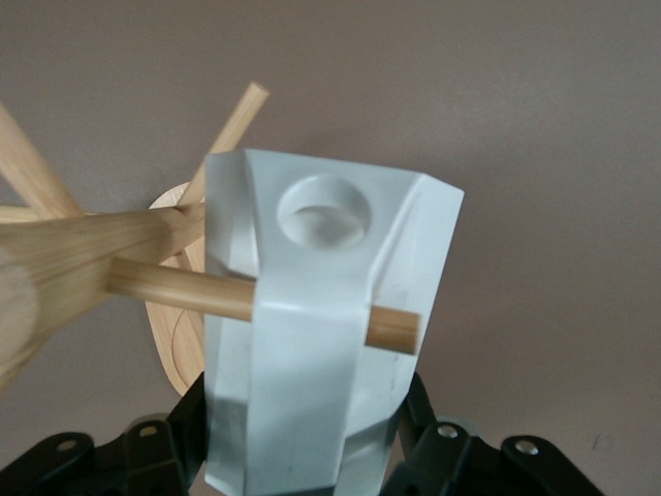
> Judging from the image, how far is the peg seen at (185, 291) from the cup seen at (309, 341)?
3.3 cm
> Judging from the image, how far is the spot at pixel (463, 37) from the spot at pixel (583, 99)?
14.2 cm
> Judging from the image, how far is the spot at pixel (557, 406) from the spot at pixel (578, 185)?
24.6 cm
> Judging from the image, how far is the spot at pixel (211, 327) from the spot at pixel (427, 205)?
7.8 cm
